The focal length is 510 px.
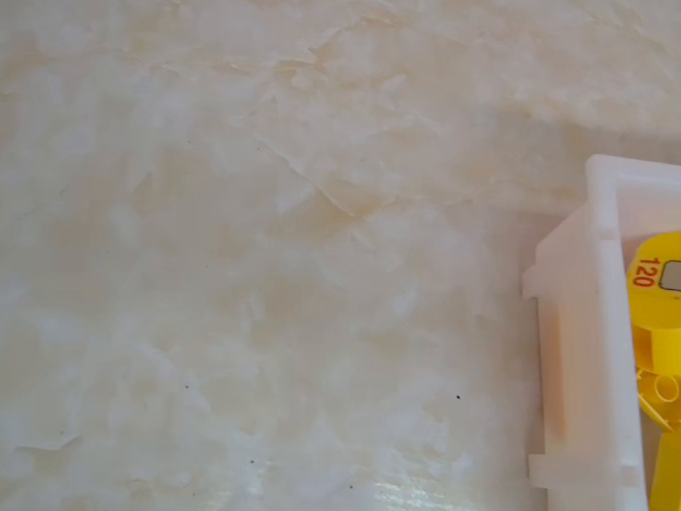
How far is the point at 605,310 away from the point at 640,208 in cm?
6.9

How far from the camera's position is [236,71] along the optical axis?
1.023 feet

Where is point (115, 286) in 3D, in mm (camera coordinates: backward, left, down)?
(-263, 113, 15)

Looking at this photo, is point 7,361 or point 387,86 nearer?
point 7,361

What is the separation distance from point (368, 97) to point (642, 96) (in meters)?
0.185

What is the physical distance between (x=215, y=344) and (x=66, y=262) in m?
0.086

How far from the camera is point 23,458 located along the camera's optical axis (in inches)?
9.17

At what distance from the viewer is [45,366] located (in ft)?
0.809

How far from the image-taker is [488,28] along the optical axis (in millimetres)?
340

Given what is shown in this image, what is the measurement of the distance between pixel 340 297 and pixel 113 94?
169 millimetres

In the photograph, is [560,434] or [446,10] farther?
[446,10]

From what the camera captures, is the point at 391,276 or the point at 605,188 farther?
the point at 391,276

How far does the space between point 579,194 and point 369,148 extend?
0.428 feet

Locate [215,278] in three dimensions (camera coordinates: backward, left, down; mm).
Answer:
(-268, 65, 12)

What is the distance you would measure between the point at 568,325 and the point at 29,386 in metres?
0.253

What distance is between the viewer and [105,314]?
10.13 inches

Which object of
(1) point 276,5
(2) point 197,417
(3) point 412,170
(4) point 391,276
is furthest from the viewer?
(1) point 276,5

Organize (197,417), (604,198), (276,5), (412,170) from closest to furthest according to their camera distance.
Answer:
(604,198) < (197,417) < (412,170) < (276,5)

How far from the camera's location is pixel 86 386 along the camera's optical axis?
0.245 meters

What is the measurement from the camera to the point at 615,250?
20.2cm

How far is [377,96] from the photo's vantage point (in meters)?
0.314

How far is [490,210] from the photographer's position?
295mm

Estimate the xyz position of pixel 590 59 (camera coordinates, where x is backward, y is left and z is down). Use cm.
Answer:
(-33.9, -16.9, -12.3)
